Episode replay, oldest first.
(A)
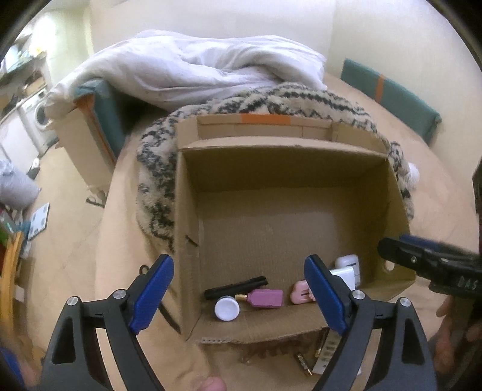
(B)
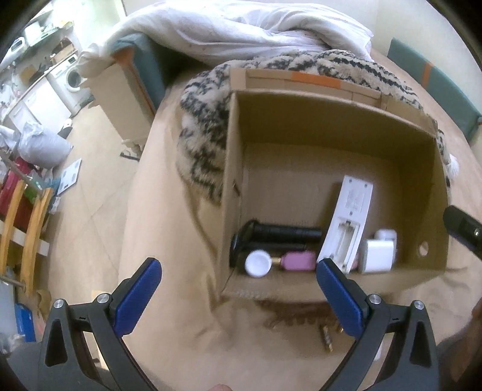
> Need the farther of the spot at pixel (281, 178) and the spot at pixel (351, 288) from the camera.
spot at pixel (281, 178)
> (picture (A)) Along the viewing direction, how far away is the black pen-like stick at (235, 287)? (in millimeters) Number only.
219
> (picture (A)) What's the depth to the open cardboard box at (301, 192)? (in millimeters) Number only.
287
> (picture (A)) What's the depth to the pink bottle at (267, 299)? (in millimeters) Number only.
216
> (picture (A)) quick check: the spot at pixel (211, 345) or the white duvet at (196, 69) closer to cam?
spot at pixel (211, 345)
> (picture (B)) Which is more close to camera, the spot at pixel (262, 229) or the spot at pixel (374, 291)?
spot at pixel (374, 291)
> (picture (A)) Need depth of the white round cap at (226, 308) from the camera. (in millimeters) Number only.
181
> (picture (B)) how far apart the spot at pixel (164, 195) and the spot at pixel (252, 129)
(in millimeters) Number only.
168
